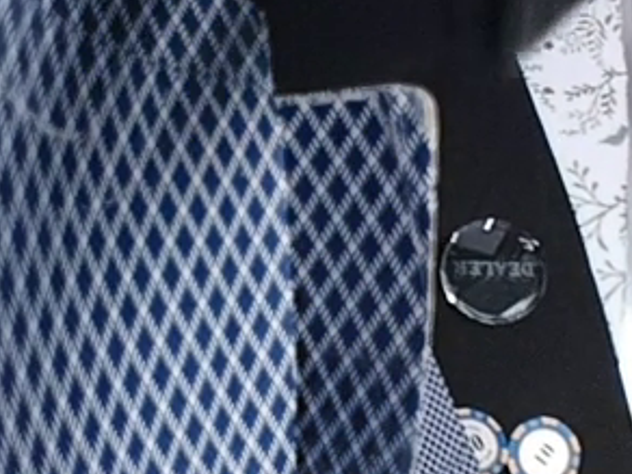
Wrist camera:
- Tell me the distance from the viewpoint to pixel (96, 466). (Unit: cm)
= 6.0
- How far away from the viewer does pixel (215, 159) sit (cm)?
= 7.3
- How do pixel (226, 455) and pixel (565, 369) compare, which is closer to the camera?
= pixel (226, 455)
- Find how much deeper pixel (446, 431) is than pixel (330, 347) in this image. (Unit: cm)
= 26.5
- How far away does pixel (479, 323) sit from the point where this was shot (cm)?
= 38.9
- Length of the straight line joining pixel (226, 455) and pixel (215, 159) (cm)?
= 3.0
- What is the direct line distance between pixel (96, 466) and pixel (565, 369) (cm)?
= 35.6
